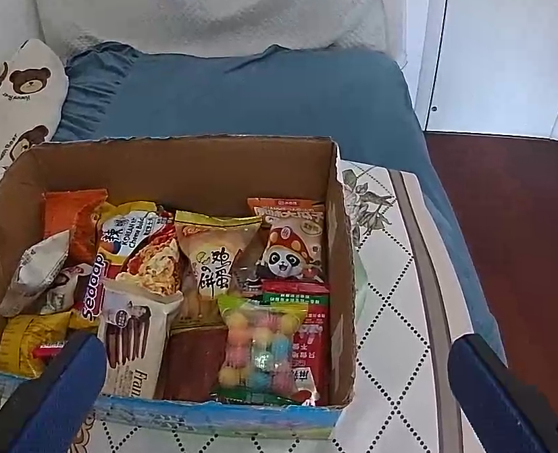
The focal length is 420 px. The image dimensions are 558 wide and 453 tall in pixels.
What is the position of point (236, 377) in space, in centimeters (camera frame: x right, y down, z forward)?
(-3.4, 12.2, 32.1)

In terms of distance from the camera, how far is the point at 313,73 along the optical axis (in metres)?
1.414

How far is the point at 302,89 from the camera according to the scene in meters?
1.356

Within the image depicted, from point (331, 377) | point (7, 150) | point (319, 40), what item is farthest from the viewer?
point (319, 40)

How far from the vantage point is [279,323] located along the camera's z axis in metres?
0.345

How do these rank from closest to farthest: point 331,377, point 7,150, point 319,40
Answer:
point 331,377 < point 7,150 < point 319,40

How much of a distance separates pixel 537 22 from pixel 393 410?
1920 mm

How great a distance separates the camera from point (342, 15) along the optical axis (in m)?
1.459

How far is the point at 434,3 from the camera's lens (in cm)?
148.5

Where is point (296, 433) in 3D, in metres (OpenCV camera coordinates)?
(0.014, 0.158, 0.290)

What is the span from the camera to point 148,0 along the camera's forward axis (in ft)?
4.724

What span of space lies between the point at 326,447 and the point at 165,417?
128 millimetres

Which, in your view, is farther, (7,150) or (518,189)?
(518,189)

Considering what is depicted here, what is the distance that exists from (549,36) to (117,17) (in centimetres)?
195.2

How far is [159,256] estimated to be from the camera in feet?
1.307

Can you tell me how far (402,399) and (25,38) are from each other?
6.136 ft

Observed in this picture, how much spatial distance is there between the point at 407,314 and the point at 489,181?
1.565 metres

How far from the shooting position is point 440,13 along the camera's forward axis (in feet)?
4.967

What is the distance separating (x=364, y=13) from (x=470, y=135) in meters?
0.868

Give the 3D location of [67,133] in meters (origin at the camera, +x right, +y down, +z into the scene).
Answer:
(-0.714, -0.311, 1.253)

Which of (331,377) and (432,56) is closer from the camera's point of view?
(331,377)

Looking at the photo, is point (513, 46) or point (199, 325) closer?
point (199, 325)

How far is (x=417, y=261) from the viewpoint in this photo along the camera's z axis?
404 millimetres
